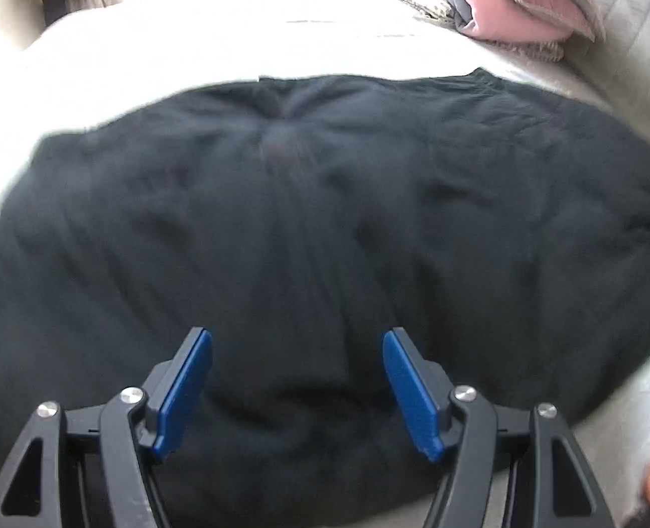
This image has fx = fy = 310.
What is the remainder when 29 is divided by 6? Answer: The remainder is 5.
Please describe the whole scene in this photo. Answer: A large piece of dark fabric lies across a pale surface that looks like a bed. Two dark gripper fingers with blue pads reach in from the bottom, and some pink and grey fabric items sit at the top right.
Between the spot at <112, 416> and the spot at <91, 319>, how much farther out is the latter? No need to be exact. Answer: 0.08 m
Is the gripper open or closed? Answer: Open
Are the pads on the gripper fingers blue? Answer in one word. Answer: Yes
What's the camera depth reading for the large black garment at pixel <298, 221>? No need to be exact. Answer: 0.19 m
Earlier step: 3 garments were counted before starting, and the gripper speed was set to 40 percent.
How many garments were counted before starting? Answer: 3 garments were counted before starting.
